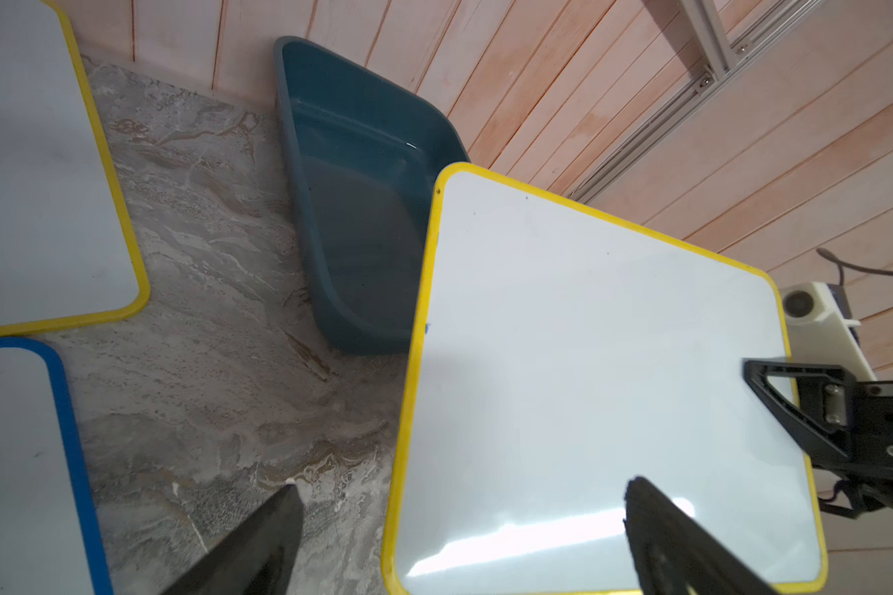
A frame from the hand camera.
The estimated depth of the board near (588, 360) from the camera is 18.6 cm.
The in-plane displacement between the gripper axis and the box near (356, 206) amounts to 12.7 cm left and 0.6 cm up.
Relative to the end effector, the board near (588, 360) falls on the right.
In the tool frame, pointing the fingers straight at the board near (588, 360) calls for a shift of 6.9 cm right and 2.2 cm down.
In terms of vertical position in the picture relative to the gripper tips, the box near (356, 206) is further up.
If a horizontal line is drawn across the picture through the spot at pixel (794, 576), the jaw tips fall above it.
